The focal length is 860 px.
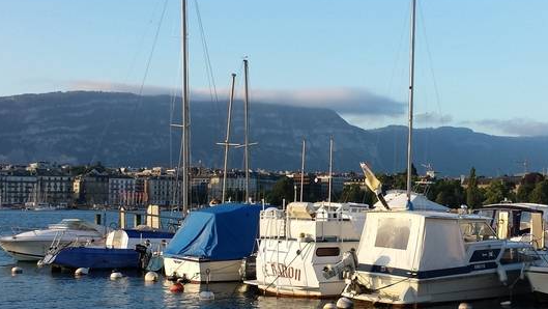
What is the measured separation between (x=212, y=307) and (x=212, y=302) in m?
1.61

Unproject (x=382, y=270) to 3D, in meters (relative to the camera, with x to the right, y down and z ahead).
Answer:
(3.95, 4.20, 31.07)

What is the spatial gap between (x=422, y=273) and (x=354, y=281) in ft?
9.14

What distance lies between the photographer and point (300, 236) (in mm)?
35237

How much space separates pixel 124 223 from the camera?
66550 mm

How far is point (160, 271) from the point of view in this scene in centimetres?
4797

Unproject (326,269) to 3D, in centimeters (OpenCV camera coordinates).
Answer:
(206, 447, 3347)

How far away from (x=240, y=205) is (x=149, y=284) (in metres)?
6.10

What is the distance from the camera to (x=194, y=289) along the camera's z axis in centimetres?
3923

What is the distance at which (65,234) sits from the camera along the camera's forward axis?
5709cm

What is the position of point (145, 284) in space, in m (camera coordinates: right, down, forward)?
(-6.30, 6.41, 42.86)

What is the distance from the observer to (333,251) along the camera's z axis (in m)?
34.4

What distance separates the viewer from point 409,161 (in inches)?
2005

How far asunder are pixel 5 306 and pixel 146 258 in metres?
15.8

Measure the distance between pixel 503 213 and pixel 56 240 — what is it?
28547 mm

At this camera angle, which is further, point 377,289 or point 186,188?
point 186,188

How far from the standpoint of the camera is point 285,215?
37336 millimetres

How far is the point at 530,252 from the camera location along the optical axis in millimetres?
33843

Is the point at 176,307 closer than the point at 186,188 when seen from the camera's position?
Yes

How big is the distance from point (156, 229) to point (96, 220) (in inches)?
397
